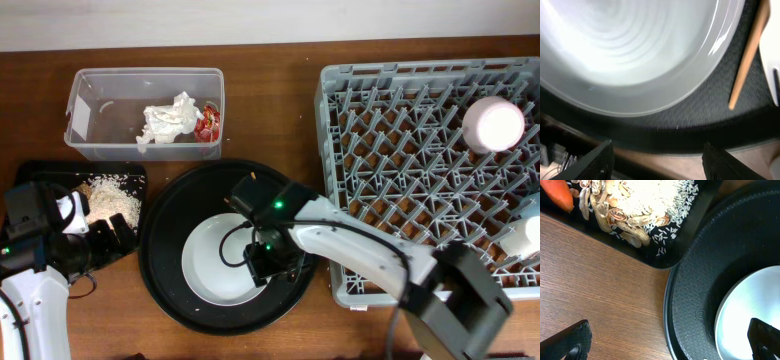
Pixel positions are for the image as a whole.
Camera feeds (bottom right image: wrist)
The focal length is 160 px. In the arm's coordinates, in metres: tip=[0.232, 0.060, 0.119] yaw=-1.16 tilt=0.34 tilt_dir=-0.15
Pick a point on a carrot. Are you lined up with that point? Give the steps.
Carrot: at (555, 192)
Spot straight below the gripper: (652, 279)
Offset right in the image ≈ -0.099 m
Offset up in the image ≈ 0.099 m
Image right, in the arm's axes = (cos(yaw), sin(yaw)) = (cos(-1.16), sin(-1.16)) = (0.399, -0.917)
Image up, in the arm's axes = (-sin(yaw), cos(yaw)) = (0.917, 0.399)
Move = offset right × image right + offset up × image up = -0.099 × (0.399, -0.917) + 0.099 × (0.917, 0.399) = (0.051, 0.130) m
Target = tip + move = (0.232, 0.060) + (0.051, 0.130) = (0.283, 0.190) m
Distance to move = √(0.051² + 0.130²) = 0.140 m
Lined up (within 0.02 m)? 0.140 ≥ 0.02, so no
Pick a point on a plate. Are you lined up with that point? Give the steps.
Plate: at (770, 310)
Spot straight below the gripper: (652, 279)
Offset right in the image ≈ 0.195 m
Offset up in the image ≈ -0.060 m
Image right, in the arm's axes = (cos(yaw), sin(yaw)) = (cos(-1.16), sin(-1.16)) = (0.399, -0.917)
Image up, in the arm's axes = (-sin(yaw), cos(yaw)) = (0.917, 0.399)
Move = offset right × image right + offset up × image up = 0.195 × (0.399, -0.917) + (-0.060) × (0.917, 0.399) = (0.023, -0.203) m
Target = tip + move = (0.232, 0.060) + (0.023, -0.203) = (0.255, -0.143) m
Distance to move = √(0.023² + (-0.203)²) = 0.204 m
Lined up (within 0.02 m)? 0.204 ≥ 0.02, so no
